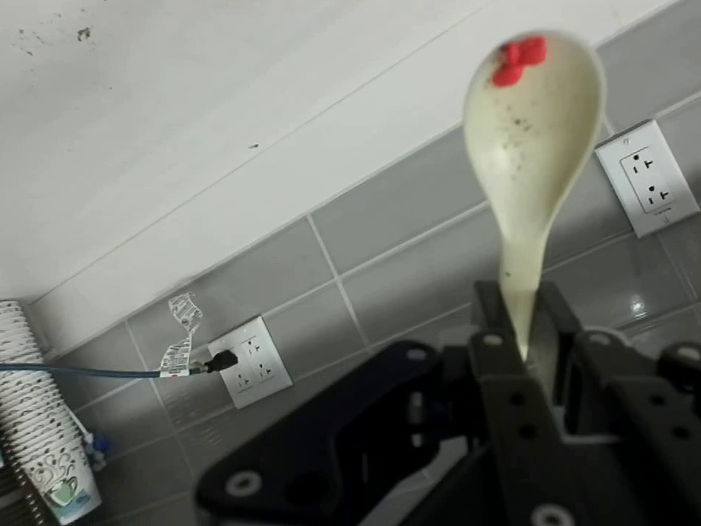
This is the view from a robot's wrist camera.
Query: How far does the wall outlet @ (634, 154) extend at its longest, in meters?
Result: 0.111m.
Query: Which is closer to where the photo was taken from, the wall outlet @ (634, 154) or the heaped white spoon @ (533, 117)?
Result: The heaped white spoon.
